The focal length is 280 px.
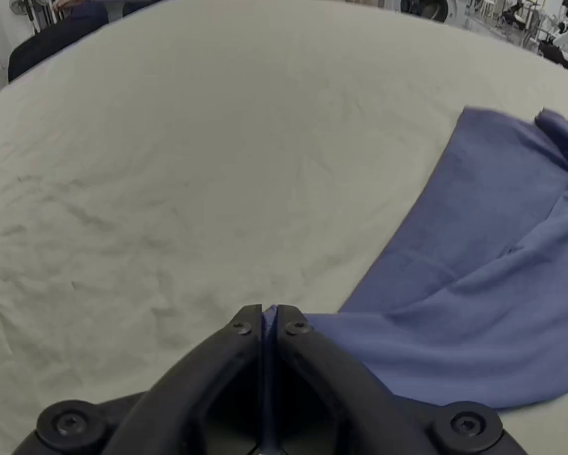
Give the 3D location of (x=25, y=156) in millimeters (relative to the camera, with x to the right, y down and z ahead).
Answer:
(-304, -70, 228)

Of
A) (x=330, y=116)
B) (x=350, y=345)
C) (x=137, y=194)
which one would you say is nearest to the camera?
(x=350, y=345)

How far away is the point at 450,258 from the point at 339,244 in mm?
83

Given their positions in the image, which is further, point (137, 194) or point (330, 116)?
point (330, 116)

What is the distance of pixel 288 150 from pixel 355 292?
136mm

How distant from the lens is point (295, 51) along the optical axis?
388 millimetres

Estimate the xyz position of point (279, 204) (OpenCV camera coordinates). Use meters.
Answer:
(-0.003, -0.017, 0.204)

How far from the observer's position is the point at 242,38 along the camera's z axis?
0.431 m

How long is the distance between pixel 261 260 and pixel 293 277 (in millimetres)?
23

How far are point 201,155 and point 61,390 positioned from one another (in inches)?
8.40

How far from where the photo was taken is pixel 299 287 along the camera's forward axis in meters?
0.169

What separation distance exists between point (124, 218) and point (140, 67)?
31.7cm

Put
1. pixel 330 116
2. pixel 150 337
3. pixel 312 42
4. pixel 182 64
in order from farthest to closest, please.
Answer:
pixel 312 42 > pixel 182 64 > pixel 330 116 > pixel 150 337

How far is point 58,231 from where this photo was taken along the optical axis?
17.8cm

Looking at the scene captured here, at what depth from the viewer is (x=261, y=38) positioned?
0.428 m

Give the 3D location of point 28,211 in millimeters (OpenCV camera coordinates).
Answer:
(-233, -5, 186)

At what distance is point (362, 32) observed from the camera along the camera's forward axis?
477 mm

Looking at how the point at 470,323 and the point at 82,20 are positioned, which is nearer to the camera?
the point at 470,323

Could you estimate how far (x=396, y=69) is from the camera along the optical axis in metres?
0.362

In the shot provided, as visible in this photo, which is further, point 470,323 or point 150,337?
point 150,337

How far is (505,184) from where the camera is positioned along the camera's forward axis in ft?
0.733

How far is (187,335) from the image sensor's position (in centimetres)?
14.9

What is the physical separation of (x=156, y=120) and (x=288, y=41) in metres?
0.301
